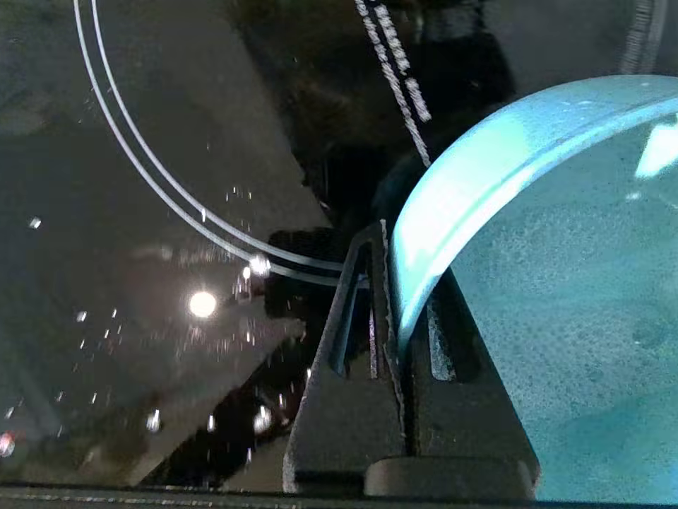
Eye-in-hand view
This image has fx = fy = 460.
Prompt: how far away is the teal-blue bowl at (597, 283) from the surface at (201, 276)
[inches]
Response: 6 inches.

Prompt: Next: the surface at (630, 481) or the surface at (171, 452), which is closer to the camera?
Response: The surface at (630, 481).

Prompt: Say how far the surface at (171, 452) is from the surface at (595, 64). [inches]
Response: 8 inches.

